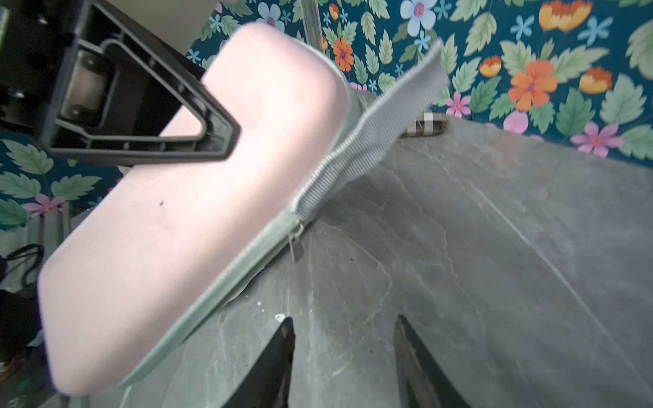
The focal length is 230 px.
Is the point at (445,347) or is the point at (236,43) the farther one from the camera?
The point at (445,347).

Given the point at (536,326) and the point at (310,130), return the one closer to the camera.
The point at (310,130).

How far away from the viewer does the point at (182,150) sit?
About 97 mm.

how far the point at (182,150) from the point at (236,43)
About 51 mm.

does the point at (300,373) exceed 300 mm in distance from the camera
Nope.

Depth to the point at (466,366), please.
About 224 mm.

